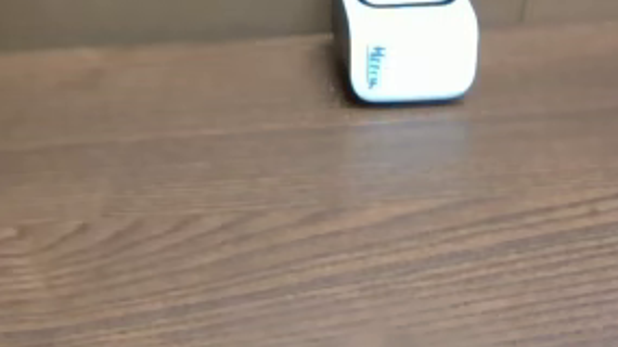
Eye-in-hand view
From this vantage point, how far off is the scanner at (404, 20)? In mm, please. 490 millimeters
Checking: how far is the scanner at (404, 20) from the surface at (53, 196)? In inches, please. 10.3 inches
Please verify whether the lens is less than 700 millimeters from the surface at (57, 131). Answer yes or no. Yes
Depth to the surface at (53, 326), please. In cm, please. 32.5 centimeters
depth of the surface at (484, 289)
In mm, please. 362 millimeters
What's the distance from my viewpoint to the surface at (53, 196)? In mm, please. 412 millimeters
